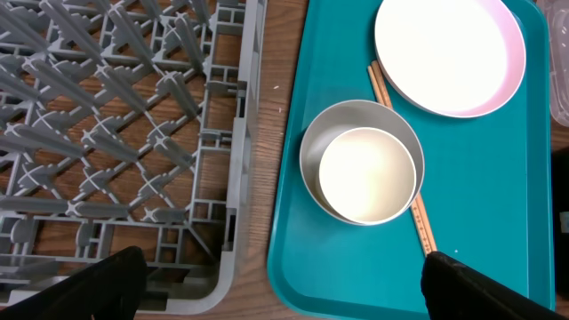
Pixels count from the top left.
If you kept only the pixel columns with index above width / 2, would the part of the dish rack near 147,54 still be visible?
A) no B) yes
A) no
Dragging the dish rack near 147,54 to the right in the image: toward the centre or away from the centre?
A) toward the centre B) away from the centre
A) toward the centre
